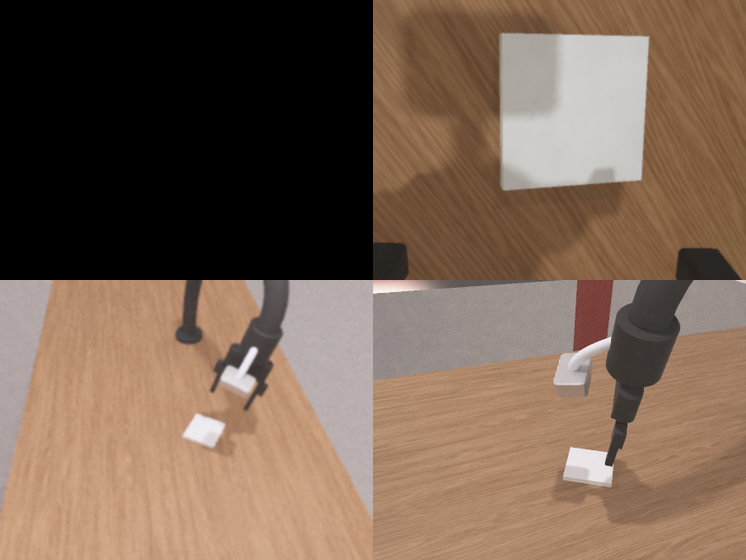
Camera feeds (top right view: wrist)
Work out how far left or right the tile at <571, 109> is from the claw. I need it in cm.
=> 1.6 cm right
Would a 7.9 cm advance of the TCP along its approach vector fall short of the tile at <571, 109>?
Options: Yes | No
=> Yes
